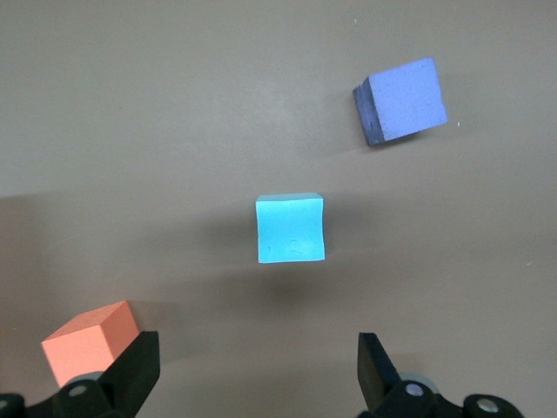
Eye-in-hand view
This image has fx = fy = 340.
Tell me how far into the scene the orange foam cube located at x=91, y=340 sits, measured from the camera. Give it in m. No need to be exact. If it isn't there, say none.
roughly 0.32 m
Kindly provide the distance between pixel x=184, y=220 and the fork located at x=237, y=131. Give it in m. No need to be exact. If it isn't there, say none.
none
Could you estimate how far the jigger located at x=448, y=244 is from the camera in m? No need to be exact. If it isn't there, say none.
none
